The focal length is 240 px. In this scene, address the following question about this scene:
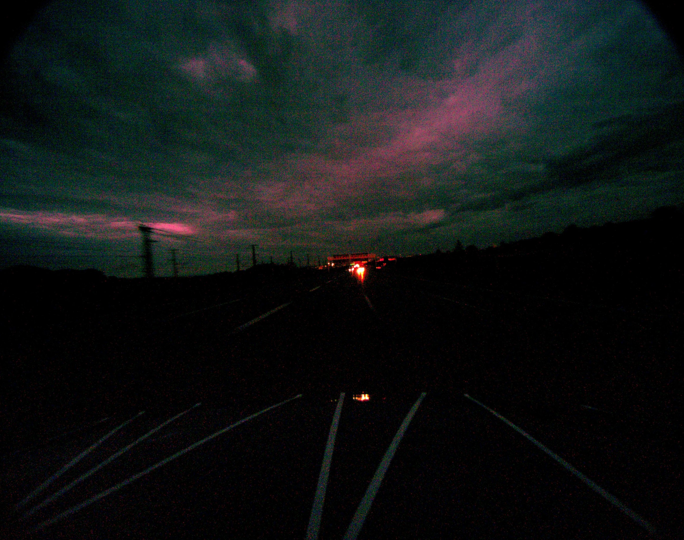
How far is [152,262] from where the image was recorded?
134 ft

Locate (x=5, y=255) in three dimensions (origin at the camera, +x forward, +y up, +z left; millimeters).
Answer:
(27500, 1913, 38659)

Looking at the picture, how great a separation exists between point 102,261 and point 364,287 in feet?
142

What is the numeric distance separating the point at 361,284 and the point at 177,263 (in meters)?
76.2

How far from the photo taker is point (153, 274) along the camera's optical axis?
134 feet

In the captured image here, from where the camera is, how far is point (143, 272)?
3966cm

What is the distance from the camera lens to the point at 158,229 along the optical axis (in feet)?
135

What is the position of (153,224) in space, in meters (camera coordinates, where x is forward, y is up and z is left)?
(40.89, 8.20, 32.31)

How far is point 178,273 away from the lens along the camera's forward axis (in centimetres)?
7776

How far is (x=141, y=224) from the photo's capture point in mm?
39812

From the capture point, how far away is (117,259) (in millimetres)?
40342

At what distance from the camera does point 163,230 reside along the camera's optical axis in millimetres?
41988

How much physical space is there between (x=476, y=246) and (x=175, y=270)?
94.4 meters

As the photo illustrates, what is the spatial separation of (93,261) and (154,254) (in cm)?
761

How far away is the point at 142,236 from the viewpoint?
39.9 meters

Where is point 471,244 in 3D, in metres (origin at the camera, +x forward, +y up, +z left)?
(73.25, 8.64, -38.94)
